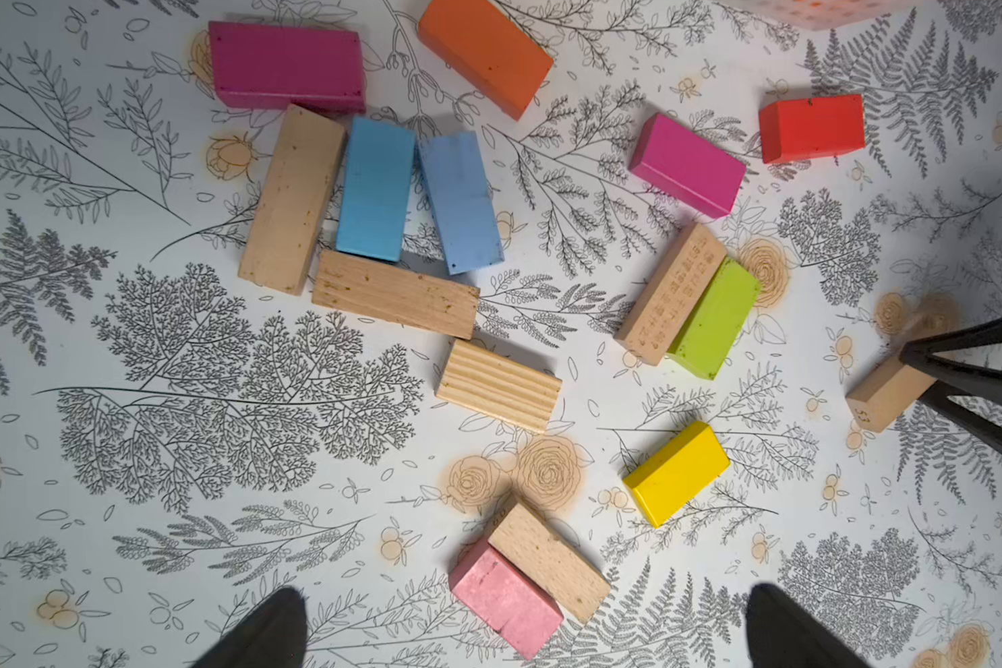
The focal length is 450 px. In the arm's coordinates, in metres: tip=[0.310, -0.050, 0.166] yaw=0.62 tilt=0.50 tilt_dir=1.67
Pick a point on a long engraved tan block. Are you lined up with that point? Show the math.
Long engraved tan block: pixel (367, 288)
Spot straight below the gripper: (445, 438)
Error right in the picture ≈ -0.037 m
Error up in the picture ≈ 0.072 m
Picture right, in the arm's axes = (cos(yaw), sin(yaw)) = (cos(0.62), sin(0.62)) = (0.814, 0.581)
Picture up, in the arm's axes = (-sin(yaw), cos(yaw)) = (-0.581, 0.814)
Move = error right × picture right + error up × picture up = -0.037 × (0.814, 0.581) + 0.072 × (-0.581, 0.814) = (-0.072, 0.037) m
Goal = tip + move = (0.310, -0.050) + (-0.072, 0.037) = (0.238, -0.013) m
Length of the move = √((-0.072)² + 0.037²) = 0.081 m
Lined up (within 0.02 m)? 0.081 ≥ 0.02, so no
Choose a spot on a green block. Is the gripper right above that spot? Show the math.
Green block: pixel (704, 341)
Spot straight below the gripper: (445, 438)
Error right in the picture ≈ 0.141 m
Error up in the picture ≈ 0.047 m
Picture right, in the arm's axes = (cos(yaw), sin(yaw)) = (cos(0.62), sin(0.62)) = (0.814, 0.581)
Picture up, in the arm's axes = (-sin(yaw), cos(yaw)) = (-0.581, 0.814)
Move = error right × picture right + error up × picture up = 0.141 × (0.814, 0.581) + 0.047 × (-0.581, 0.814) = (0.087, 0.120) m
Goal = tip + move = (0.310, -0.050) + (0.087, 0.120) = (0.397, 0.070) m
Length of the move = √(0.087² + 0.120²) = 0.148 m
Lined up (within 0.02 m)? 0.148 ≥ 0.02, so no
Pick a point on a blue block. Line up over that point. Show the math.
Blue block: pixel (452, 153)
Spot straight below the gripper: (445, 438)
Error right in the picture ≈ 0.003 m
Error up in the picture ≈ 0.132 m
Picture right, in the arm's axes = (cos(yaw), sin(yaw)) = (cos(0.62), sin(0.62)) = (0.814, 0.581)
Picture up, in the arm's axes = (-sin(yaw), cos(yaw)) = (-0.581, 0.814)
Move = error right × picture right + error up × picture up = 0.003 × (0.814, 0.581) + 0.132 × (-0.581, 0.814) = (-0.074, 0.109) m
Goal = tip + move = (0.310, -0.050) + (-0.074, 0.109) = (0.236, 0.059) m
Length of the move = √((-0.074)² + 0.109²) = 0.132 m
Lined up before moving (within 0.02 m)? 0.132 ≥ 0.02, so no
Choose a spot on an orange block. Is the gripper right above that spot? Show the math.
Orange block: pixel (470, 35)
Spot straight below the gripper: (445, 438)
Error right in the picture ≈ 0.011 m
Error up in the picture ≈ 0.183 m
Picture right, in the arm's axes = (cos(yaw), sin(yaw)) = (cos(0.62), sin(0.62)) = (0.814, 0.581)
Picture up, in the arm's axes = (-sin(yaw), cos(yaw)) = (-0.581, 0.814)
Move = error right × picture right + error up × picture up = 0.011 × (0.814, 0.581) + 0.183 × (-0.581, 0.814) = (-0.097, 0.155) m
Goal = tip + move = (0.310, -0.050) + (-0.097, 0.155) = (0.213, 0.105) m
Length of the move = √((-0.097)² + 0.155²) = 0.183 m
Lined up (within 0.02 m)? 0.183 ≥ 0.02, so no
